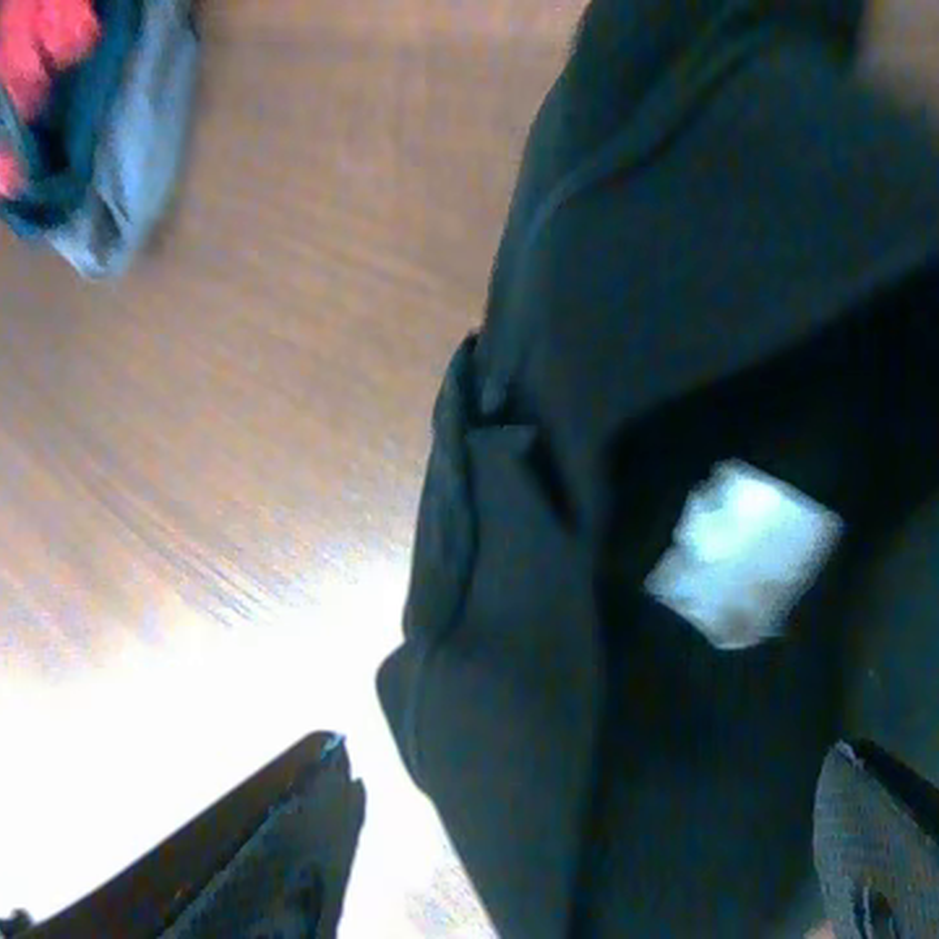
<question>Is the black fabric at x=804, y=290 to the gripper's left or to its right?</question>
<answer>right</answer>
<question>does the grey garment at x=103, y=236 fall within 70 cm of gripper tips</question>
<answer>Yes.</answer>
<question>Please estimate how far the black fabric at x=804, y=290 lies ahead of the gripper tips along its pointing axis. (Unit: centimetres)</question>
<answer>3.7</answer>
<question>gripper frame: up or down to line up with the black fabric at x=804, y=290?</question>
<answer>up</answer>
